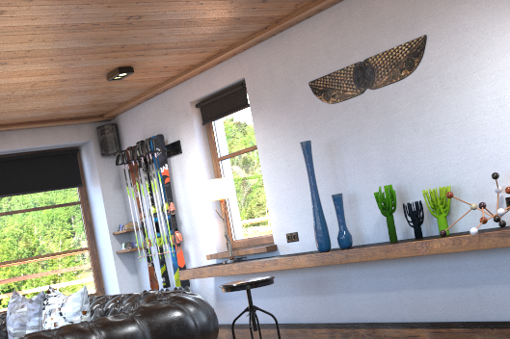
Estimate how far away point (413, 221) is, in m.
5.886
